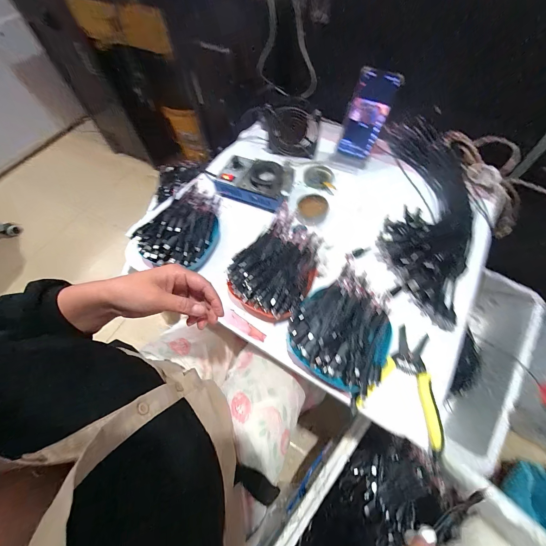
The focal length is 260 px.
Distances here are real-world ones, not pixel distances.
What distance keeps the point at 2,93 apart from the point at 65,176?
1.323ft

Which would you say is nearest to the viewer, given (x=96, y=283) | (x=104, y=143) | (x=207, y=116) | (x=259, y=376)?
(x=96, y=283)

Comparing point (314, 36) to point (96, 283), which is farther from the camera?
point (314, 36)

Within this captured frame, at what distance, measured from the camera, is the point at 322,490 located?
0.500 m

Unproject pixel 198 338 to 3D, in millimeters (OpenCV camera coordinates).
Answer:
(-147, 131, 516)

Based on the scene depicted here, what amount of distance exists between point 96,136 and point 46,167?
370mm

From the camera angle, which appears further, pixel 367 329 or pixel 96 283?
pixel 367 329

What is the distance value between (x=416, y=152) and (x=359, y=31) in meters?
0.320

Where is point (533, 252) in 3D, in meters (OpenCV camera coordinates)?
(0.713, -0.056, 0.694)

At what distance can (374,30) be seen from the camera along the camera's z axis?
630 mm

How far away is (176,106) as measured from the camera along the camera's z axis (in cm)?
104.1

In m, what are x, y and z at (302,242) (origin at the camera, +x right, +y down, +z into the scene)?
(0.052, -0.053, 0.448)

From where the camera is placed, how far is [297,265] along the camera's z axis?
434 mm

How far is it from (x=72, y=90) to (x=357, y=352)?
1.611 metres

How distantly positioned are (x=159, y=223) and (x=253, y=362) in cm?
29.5

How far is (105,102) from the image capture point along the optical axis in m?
1.161

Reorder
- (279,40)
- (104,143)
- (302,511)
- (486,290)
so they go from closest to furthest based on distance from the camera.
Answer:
(302,511), (279,40), (486,290), (104,143)

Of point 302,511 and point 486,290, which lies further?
point 486,290

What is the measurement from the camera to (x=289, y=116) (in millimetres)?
563

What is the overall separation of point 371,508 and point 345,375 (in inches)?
13.89

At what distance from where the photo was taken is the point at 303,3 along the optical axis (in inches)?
20.11

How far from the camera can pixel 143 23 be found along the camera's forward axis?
738 mm

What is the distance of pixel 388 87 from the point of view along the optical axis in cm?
54.3
